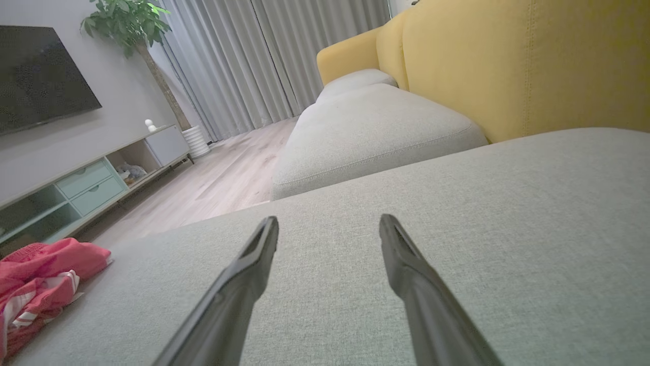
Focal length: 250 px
For this image, determine the depth of point (151,117).
Around 2908 millimeters.
In three-dimensional space, how far apart are point (83,123) and point (451,268)?
It comes to 3087 millimeters.
how far is point (151,117) from point (402,95) in real life
It comes to 3109 millimeters.
the camera and point (402,95) less than 410 millimeters apart?
no
What distance is point (502,261) from the camera at?
201 millimeters.
Distance from camera: which is greater, point (83,123) or point (147,122)?
That's point (147,122).
